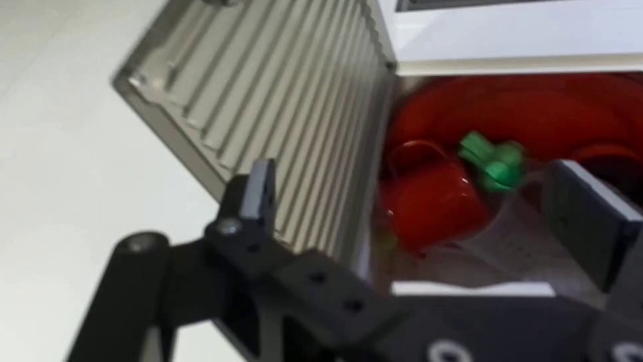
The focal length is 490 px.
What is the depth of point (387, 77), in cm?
38.7
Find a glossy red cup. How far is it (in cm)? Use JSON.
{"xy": [434, 205], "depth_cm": 47.1}
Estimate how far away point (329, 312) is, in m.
0.084
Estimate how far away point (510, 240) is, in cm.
47.7
